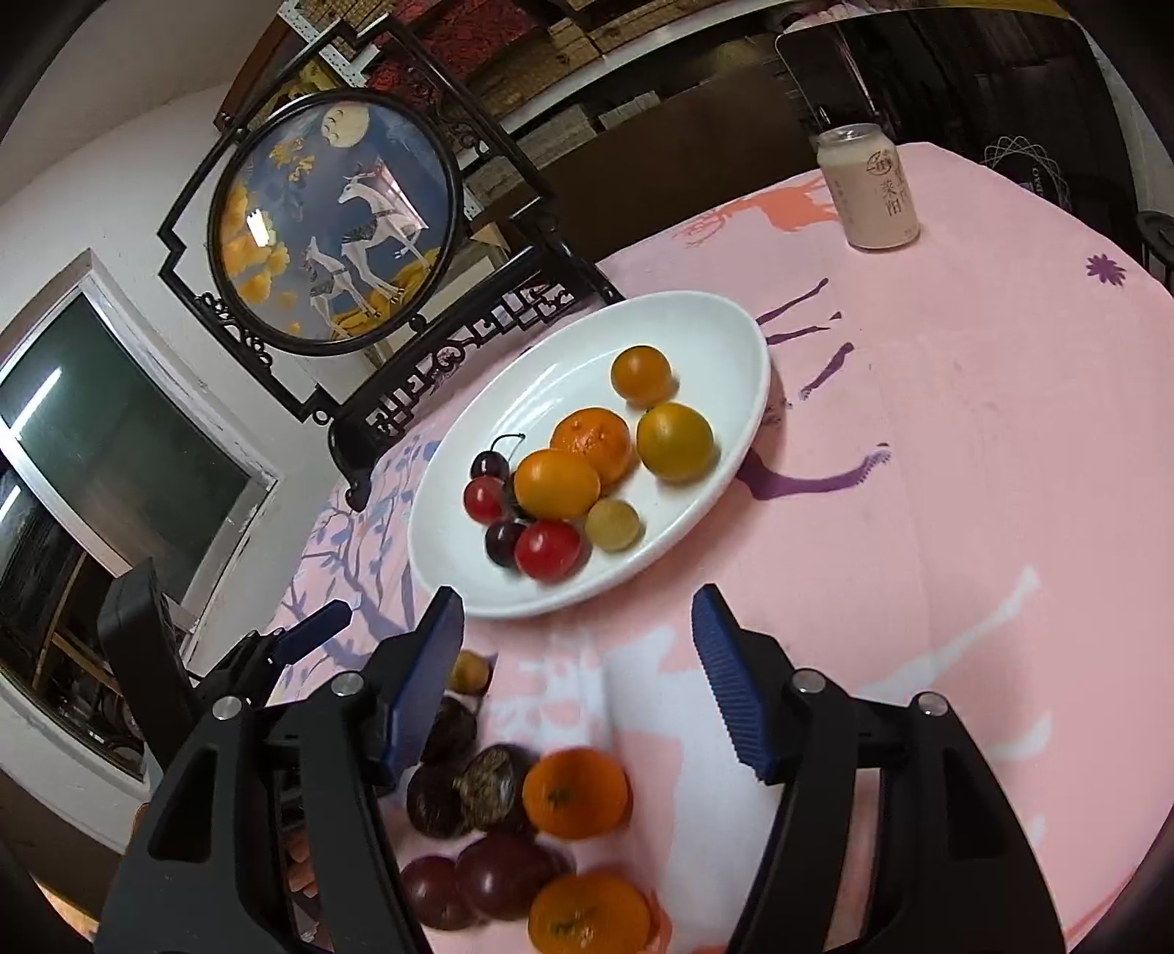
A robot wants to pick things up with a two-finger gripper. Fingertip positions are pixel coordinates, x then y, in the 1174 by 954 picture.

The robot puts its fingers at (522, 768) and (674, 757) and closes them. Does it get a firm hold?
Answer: No

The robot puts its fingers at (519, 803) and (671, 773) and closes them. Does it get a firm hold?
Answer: No

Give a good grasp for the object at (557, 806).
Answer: [[560, 724], [636, 866]]

